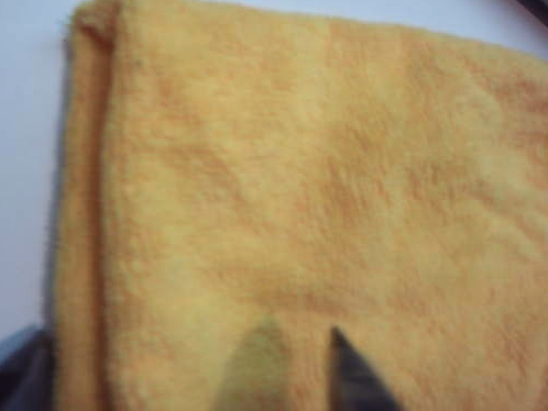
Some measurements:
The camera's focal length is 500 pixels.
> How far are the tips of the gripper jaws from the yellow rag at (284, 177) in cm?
4.8 centimeters.
